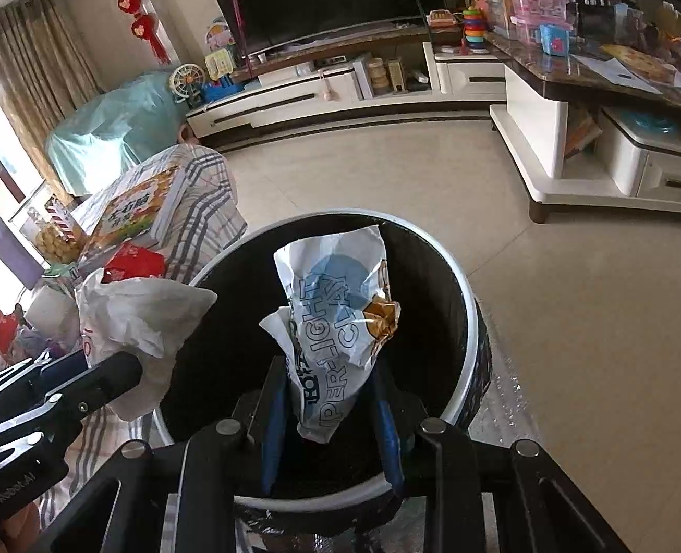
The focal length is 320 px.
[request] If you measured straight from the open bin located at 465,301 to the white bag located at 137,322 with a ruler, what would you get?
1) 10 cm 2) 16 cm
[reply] 2)
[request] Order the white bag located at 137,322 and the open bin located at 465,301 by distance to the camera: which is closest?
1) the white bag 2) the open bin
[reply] 1)
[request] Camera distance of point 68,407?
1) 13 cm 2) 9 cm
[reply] 2)
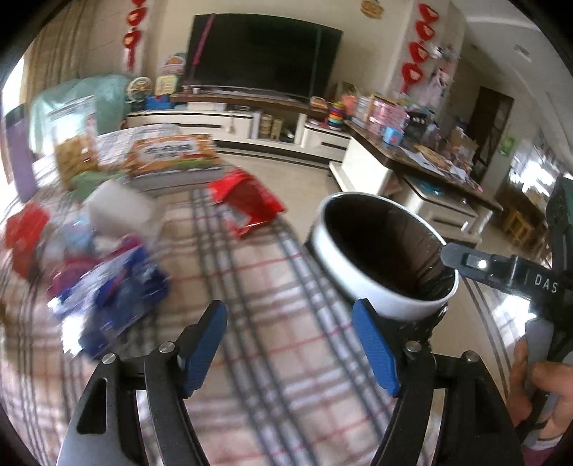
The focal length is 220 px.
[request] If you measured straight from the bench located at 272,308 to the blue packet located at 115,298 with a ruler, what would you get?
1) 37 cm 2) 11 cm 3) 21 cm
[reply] 2)
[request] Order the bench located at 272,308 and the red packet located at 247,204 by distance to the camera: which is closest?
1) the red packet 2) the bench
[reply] 2)
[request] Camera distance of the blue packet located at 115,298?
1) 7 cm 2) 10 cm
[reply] 2)
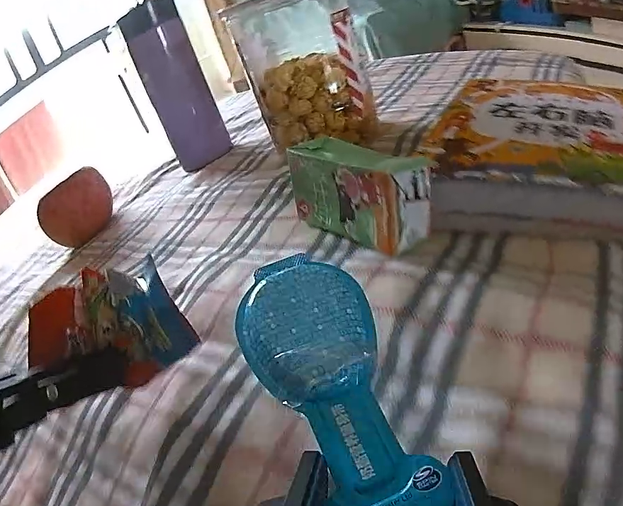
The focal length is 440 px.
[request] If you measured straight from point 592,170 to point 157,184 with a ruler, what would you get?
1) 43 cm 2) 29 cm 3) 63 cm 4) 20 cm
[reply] 1)
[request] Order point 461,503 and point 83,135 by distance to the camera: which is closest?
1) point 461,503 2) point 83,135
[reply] 1)
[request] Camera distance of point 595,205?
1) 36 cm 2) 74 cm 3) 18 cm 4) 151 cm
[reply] 3)
